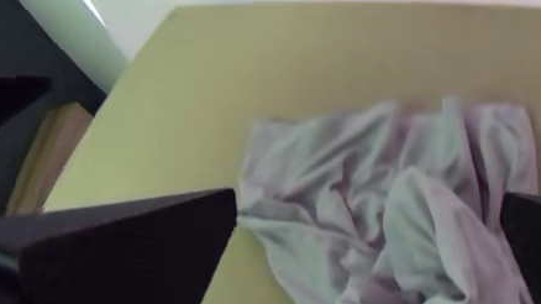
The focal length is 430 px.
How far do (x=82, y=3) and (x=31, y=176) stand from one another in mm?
646

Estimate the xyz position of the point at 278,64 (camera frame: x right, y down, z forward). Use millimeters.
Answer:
(10, -119, 575)

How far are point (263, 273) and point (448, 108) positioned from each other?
0.25 m

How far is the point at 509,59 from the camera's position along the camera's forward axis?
0.40 metres

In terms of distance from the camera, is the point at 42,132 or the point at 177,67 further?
the point at 42,132

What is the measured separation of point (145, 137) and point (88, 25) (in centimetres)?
77.6

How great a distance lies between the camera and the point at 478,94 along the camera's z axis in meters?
0.40

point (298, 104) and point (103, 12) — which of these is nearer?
point (298, 104)

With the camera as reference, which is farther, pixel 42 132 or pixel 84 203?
pixel 42 132

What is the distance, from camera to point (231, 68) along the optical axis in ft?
2.04

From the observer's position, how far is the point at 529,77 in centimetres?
37.5

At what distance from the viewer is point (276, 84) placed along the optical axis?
0.56 meters

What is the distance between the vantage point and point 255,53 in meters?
0.61

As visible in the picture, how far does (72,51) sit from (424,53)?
57.94 inches

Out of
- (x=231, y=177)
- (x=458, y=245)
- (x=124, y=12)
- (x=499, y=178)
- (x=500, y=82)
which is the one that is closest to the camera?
(x=458, y=245)

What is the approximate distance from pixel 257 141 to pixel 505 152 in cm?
27.8

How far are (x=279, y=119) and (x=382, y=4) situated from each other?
215mm

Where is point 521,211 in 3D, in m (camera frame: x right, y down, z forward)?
(0.059, 0.016, 0.088)

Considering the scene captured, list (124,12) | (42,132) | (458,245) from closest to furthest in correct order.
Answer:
1. (458,245)
2. (124,12)
3. (42,132)

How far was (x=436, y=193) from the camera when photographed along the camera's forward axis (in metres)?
0.31

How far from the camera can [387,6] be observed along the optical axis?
21.04 inches

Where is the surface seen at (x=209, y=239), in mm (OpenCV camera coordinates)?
(-15, 21, 100)

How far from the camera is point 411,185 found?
350 millimetres
